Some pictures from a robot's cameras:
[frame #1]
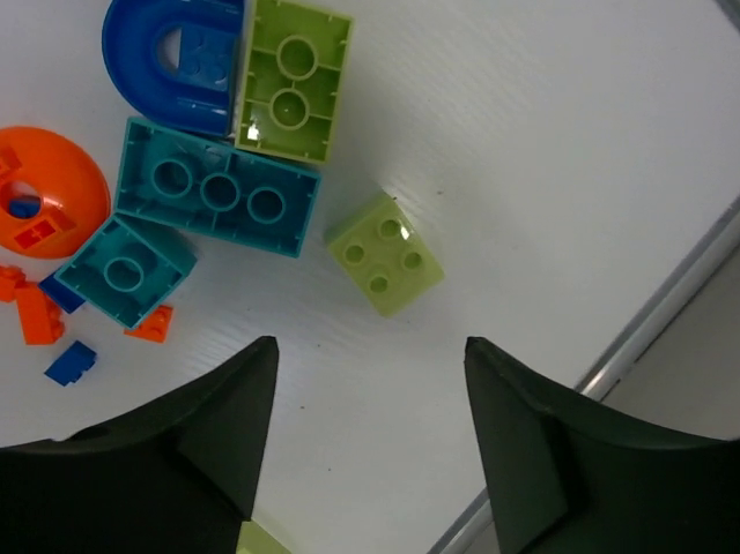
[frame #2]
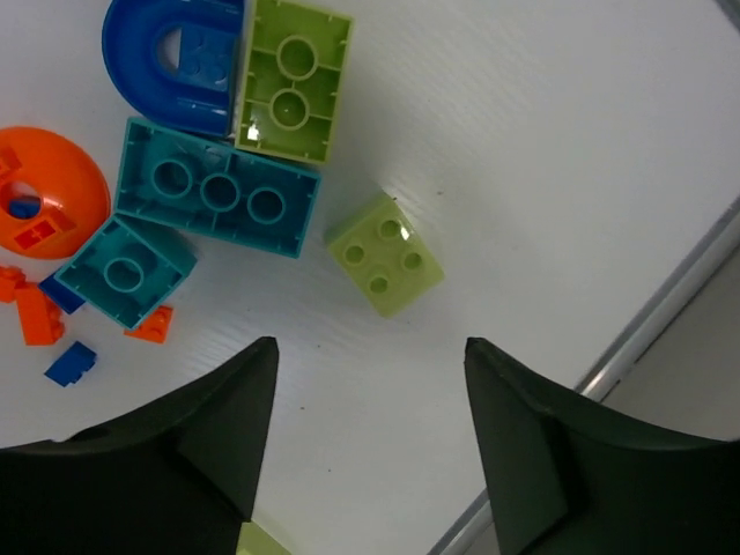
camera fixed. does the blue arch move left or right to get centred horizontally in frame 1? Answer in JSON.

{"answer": "right"}

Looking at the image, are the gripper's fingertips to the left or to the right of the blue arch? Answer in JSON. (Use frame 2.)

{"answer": "right"}

